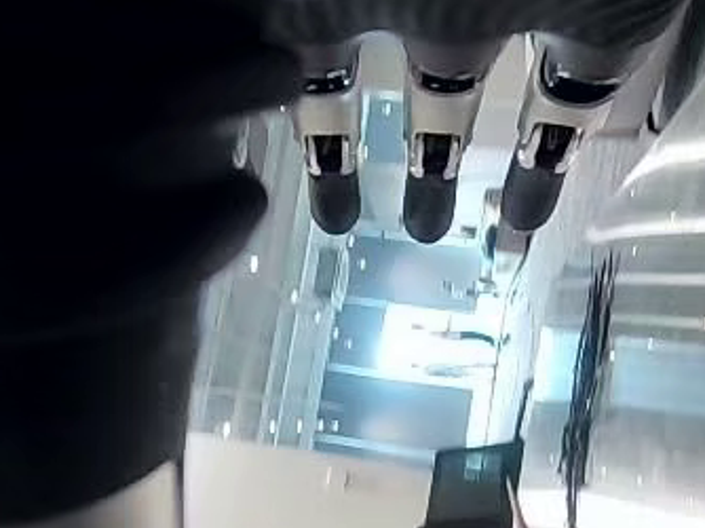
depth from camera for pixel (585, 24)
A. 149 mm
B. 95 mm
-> B. 95 mm
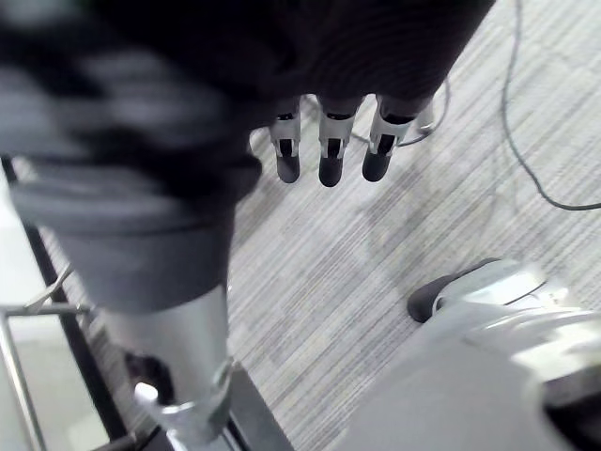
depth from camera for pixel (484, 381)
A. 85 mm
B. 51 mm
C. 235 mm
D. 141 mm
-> D. 141 mm
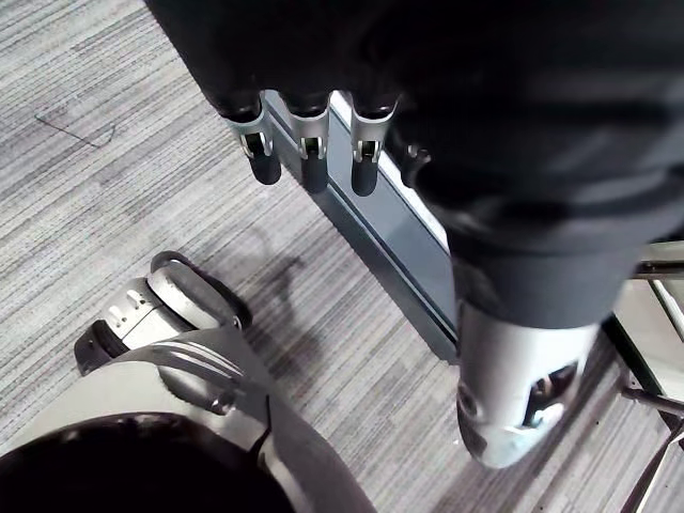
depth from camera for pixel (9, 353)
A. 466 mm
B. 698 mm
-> A. 466 mm
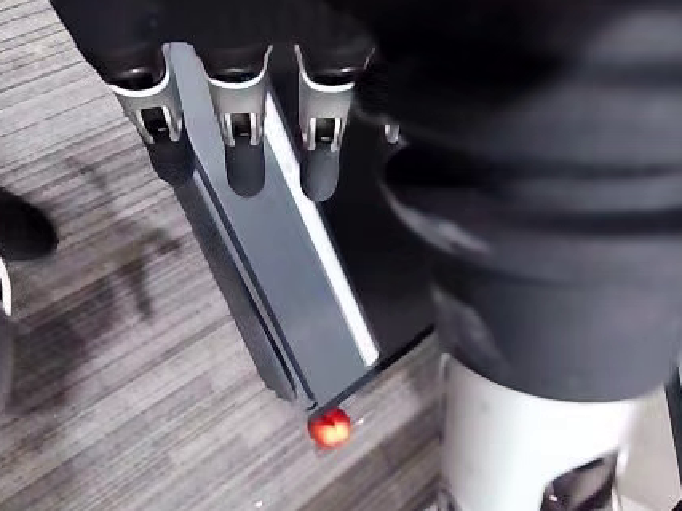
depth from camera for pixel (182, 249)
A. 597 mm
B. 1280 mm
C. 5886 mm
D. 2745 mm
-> A. 597 mm
